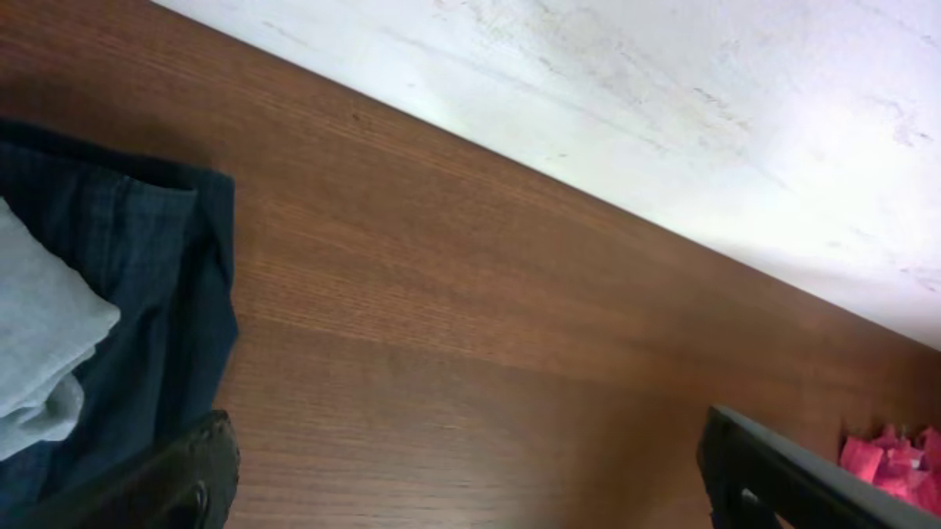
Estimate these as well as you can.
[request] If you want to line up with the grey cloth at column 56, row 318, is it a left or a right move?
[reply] Left.
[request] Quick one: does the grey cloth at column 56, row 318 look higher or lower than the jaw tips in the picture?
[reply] Higher.
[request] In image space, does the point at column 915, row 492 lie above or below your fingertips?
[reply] Below.
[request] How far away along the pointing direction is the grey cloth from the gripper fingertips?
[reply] Roughly 6.3 cm.
